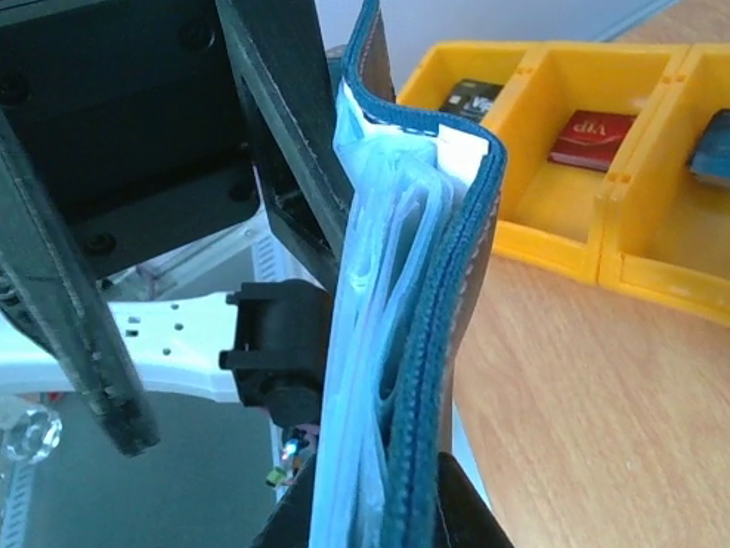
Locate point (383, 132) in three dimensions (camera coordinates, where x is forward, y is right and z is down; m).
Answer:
(0.098, 0.003, -0.024)

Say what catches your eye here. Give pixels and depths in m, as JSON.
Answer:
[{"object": "dark card", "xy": [469, 99], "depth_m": 0.552}, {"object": "red card", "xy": [590, 138], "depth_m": 0.486}]

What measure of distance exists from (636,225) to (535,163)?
0.439 feet

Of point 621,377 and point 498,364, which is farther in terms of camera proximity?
point 498,364

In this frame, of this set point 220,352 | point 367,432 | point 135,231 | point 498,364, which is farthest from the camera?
point 498,364

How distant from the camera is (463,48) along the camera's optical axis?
543 millimetres

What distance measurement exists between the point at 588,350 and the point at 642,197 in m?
0.11

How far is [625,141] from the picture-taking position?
39.0cm

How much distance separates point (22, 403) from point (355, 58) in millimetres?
738

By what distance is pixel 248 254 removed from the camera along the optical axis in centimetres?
67.5

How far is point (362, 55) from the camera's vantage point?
0.380 feet

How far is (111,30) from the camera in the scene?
0.12 m

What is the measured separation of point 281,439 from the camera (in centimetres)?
51.2

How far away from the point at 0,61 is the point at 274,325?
0.28 m

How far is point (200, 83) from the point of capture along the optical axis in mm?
137

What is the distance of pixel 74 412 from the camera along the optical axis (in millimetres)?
691

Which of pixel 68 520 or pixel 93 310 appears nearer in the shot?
pixel 93 310

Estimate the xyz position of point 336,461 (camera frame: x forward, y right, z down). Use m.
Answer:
(0.069, -0.003, 0.022)
